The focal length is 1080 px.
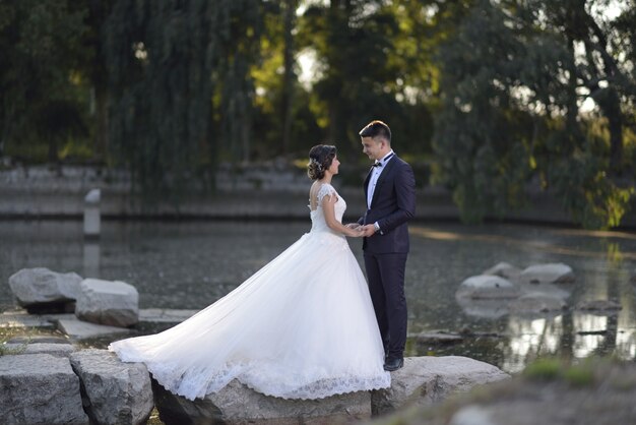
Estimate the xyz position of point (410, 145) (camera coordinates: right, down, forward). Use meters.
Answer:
(4.12, -2.95, 48.09)

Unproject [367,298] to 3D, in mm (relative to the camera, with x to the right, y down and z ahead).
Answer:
(352, 613, 7734)

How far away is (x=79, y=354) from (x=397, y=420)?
174 inches

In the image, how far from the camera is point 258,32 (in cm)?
3609

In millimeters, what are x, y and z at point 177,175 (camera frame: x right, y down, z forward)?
(-4669, -1231, 35969)

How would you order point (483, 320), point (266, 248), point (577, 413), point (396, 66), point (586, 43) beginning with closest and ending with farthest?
point (577, 413)
point (483, 320)
point (586, 43)
point (266, 248)
point (396, 66)

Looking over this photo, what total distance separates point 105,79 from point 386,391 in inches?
1364

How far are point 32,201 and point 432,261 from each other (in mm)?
19806

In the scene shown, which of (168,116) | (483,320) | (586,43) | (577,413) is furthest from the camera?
(168,116)

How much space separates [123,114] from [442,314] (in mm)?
23438

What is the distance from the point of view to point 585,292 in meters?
17.6

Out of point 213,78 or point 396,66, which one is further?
point 396,66

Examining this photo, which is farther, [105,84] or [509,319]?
[105,84]

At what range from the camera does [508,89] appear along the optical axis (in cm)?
2417

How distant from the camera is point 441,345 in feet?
38.3

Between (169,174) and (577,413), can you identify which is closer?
(577,413)

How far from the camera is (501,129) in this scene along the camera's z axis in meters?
25.0

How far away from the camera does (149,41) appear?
3709cm

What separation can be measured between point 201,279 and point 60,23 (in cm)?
2057

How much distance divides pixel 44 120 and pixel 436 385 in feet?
116

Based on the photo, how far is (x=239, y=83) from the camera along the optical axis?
35.7m

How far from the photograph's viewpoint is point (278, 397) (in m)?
7.14

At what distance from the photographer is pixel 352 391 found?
23.9 feet
